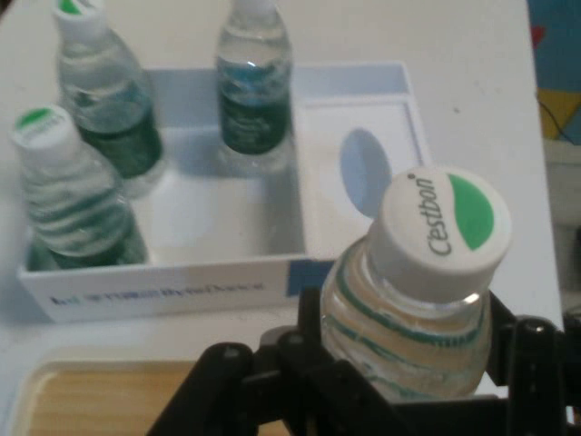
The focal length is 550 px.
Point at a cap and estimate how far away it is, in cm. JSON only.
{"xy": [440, 231], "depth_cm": 13.8}
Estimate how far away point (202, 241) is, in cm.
46.9
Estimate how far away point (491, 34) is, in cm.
64.2
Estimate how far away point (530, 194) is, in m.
0.518
